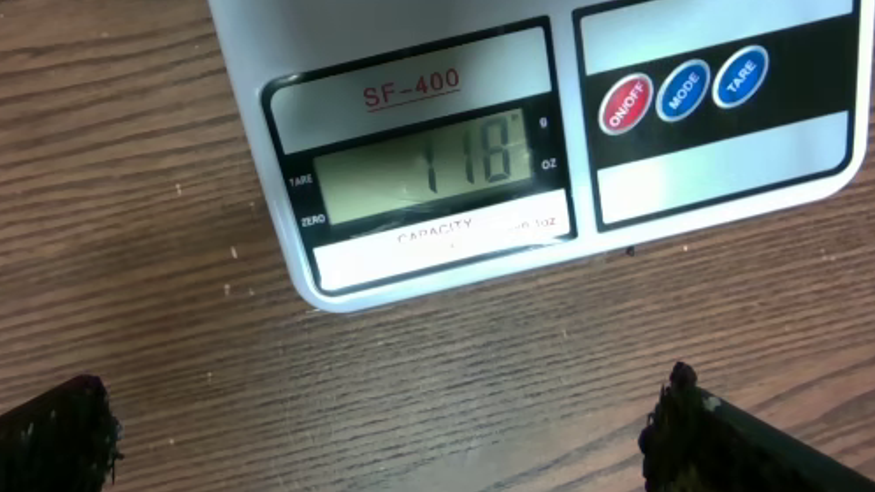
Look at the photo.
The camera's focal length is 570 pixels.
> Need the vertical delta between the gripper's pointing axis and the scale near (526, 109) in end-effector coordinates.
Shift 3.4 cm up to line up.
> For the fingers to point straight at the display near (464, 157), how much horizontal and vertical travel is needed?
The move is 1.8 cm to the right and 2.2 cm up.
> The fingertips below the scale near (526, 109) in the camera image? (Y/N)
Y.
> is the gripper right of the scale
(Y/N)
N
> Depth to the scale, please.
Approximately 13.6 cm.
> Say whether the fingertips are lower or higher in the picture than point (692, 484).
The fingertips are higher in the picture.
